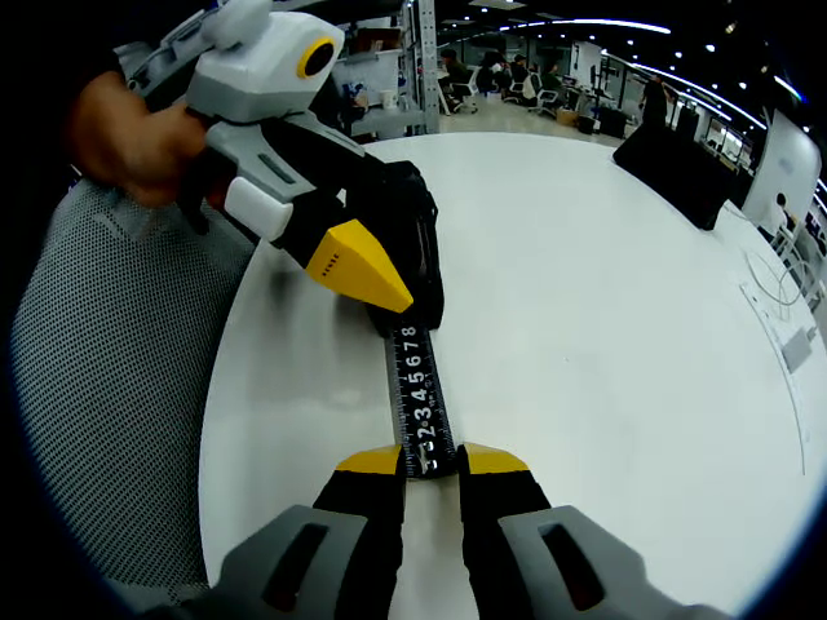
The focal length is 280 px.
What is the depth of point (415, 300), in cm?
15.0
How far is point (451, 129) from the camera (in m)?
2.667
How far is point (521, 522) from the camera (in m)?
0.052
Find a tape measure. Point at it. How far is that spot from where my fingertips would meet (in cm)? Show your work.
Where the fingertips would meet: pixel (431, 442), depth ≈ 12.5 cm
Tape measure: pixel (420, 425), depth ≈ 11.9 cm
Ahead = object depth - fingertip depth = 11.9 - 12.5 = -0.6 cm
Right of the fingertips ≈ -0.5 cm
Down from the fingertips ≈ -1.2 cm
Total distance = √(ahead² + right² + down²) = √((-0.6)² + (-0.5)² + (-1.2)²) = 1.4 cm
